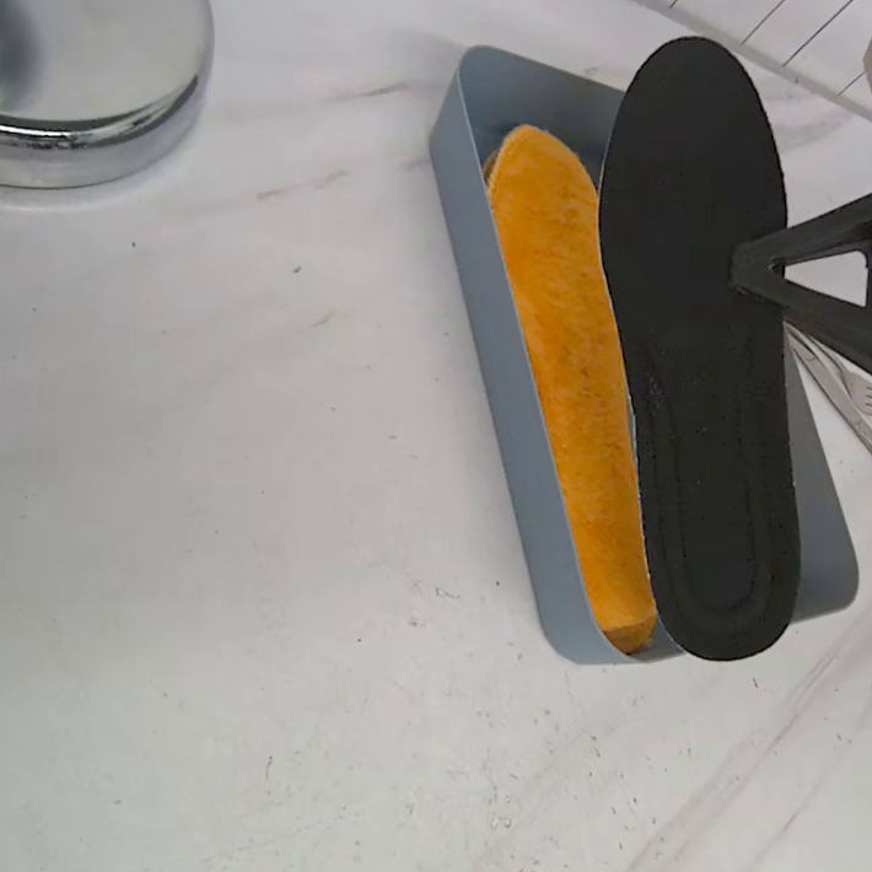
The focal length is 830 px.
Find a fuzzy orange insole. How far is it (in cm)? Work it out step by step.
Position in the image: (542, 189)
Opposite edges: (526, 127), (649, 638)
Span in pixels = √((649 - 526)² + (638 - 127)²) = 526 px
Real span ≈ 23.4 cm
Depth = focal length × real span / span in pixels = 830 × 23.4 / 526 = 36.9 cm
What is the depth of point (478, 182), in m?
0.349
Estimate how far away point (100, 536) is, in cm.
25.8
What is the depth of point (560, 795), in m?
0.333
